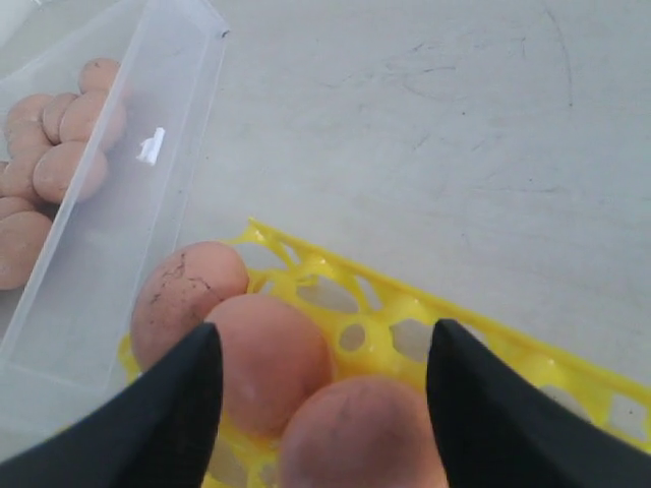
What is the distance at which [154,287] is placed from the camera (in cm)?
19.6

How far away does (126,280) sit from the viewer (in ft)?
0.98

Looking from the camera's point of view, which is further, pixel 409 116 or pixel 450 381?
pixel 409 116

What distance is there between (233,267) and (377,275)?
0.204 ft

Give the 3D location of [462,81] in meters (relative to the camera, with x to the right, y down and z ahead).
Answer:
(0.073, -0.075, 0.265)

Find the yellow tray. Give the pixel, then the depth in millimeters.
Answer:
(529, 358), 171 millimeters

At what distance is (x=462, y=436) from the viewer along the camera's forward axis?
91 millimetres

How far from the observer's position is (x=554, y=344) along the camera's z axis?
0.17 meters

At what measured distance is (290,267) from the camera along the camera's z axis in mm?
234

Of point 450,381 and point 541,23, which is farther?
point 541,23

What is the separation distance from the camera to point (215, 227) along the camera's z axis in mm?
306

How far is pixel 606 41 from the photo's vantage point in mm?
232

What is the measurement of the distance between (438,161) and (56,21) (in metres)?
0.75

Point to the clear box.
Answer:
(153, 203)

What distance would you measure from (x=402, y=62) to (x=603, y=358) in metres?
0.20

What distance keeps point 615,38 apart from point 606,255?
0.11m

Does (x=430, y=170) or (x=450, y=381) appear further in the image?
(x=430, y=170)

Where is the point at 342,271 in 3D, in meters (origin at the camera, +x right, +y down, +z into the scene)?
(0.008, 0.021, 0.213)

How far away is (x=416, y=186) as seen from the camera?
9.57 inches
